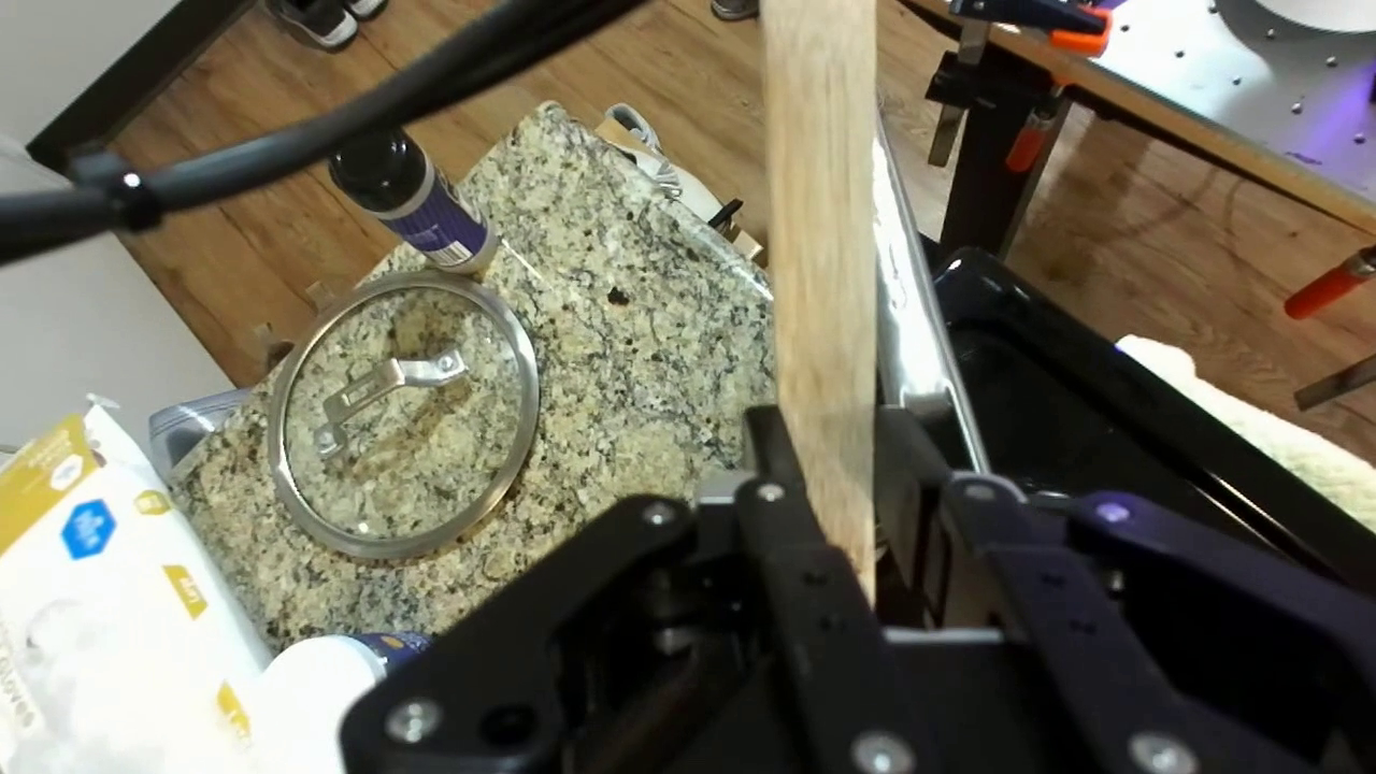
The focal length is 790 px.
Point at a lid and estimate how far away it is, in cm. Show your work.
Position in the image: (403, 412)
Opposite edges: (307, 532), (500, 300)
Size in pixels = √((500 − 307)² + (532 − 300)²) = 302 px
Physical size ≈ 17.8 cm
Depth = focal length × physical size / size in pixels = 790 × 17.8 / 302 = 46.6 cm
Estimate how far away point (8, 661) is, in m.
0.42
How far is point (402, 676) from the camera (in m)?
0.09
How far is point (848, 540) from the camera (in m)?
0.17
